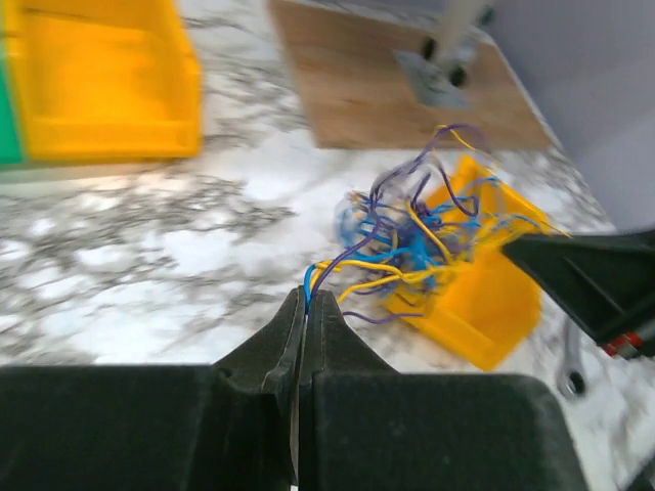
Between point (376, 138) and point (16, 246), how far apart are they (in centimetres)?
35.6

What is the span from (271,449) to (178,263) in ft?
0.932

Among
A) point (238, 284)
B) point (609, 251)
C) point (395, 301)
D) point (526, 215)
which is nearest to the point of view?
point (609, 251)

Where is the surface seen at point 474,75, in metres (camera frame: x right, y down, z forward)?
(0.229, -0.279, 0.634)

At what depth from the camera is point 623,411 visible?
1.534 feet

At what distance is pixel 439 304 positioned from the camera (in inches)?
13.71

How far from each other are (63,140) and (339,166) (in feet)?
0.834

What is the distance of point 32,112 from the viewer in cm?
26.3

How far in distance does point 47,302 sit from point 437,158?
44.0cm

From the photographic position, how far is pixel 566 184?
63.8 cm

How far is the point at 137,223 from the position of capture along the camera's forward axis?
31.7cm

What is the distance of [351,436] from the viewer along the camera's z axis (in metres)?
0.030

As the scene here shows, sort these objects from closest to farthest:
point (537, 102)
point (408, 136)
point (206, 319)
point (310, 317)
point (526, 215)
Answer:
point (310, 317) < point (206, 319) < point (526, 215) < point (408, 136) < point (537, 102)

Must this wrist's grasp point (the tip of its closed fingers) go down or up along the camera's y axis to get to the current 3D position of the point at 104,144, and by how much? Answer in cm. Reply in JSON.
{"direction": "up", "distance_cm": 9.8}

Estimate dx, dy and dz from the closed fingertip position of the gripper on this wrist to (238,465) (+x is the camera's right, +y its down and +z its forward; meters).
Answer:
(-0.005, 0.008, -0.100)

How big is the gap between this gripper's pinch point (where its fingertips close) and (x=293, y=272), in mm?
211

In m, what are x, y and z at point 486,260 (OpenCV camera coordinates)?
(0.179, 0.011, 0.459)

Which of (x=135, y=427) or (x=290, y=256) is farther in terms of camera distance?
(x=290, y=256)

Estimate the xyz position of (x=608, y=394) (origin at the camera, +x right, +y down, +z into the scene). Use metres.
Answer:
(0.329, 0.171, 0.469)

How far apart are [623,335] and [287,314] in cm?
22.4

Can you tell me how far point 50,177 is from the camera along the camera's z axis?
0.303 m

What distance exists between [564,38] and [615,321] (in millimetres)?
645

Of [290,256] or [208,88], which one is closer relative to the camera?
[290,256]

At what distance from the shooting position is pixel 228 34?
454mm

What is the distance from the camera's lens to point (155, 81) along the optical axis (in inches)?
14.87

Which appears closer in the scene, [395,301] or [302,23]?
[395,301]

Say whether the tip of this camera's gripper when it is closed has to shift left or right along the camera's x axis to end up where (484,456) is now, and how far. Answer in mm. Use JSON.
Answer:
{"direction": "right", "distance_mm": 18}
